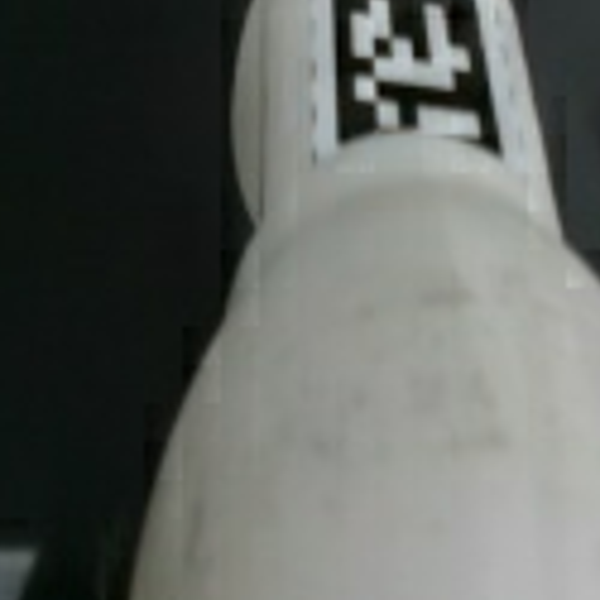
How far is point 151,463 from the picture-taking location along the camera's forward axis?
0.637 ft

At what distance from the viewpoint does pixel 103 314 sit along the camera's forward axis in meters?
0.20

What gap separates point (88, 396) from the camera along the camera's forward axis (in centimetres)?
19.6

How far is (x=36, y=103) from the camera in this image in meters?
0.20

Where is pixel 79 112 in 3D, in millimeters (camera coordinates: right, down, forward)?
(-57, -28, 204)

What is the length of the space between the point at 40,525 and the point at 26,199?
0.05 m

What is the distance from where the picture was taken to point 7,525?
0.19 m

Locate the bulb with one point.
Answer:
(415, 396)

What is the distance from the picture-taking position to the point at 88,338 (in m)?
0.20

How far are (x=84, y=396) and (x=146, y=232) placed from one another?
0.03 metres

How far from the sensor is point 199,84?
204 mm

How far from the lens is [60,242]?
201 millimetres

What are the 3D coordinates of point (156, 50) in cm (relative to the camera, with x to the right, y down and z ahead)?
(-3.8, -3.8, 20.6)

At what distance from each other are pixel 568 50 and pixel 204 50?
0.330ft

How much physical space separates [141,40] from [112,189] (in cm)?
2.4
